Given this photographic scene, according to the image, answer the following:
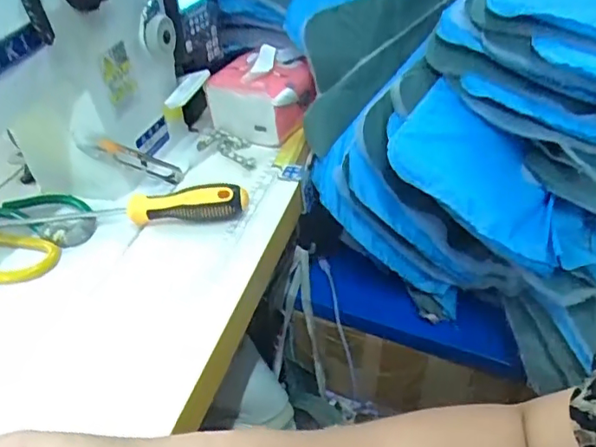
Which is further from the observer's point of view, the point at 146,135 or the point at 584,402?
the point at 146,135

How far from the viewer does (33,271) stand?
50.7cm

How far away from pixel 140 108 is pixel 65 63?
0.412 feet

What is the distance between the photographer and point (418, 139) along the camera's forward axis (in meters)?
0.553

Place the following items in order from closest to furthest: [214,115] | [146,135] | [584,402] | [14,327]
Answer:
[584,402] → [14,327] → [146,135] → [214,115]

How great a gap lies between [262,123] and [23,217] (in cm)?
26.8

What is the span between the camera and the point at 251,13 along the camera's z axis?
2.556 ft

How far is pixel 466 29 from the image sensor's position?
2.011 feet

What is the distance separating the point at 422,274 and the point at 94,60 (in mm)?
397

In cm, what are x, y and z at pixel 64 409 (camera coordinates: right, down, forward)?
(-21.4, 17.0, 52.3)

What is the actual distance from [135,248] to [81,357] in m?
0.115

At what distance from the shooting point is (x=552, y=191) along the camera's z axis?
22.04 inches

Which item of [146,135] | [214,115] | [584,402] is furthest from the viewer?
[214,115]

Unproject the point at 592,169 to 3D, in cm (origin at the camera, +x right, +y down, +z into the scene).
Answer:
(28.4, -5.2, 52.3)

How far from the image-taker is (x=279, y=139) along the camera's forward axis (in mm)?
653

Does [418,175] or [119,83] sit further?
[119,83]

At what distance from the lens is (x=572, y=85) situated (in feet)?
1.747

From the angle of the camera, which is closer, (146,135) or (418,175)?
(418,175)

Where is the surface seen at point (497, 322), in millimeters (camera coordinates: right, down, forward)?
(223, 111, 612)

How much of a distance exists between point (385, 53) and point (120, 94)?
1.030 ft

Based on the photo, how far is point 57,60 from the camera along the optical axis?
474 mm

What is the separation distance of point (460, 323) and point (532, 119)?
0.235 metres

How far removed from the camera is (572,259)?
1.669 feet
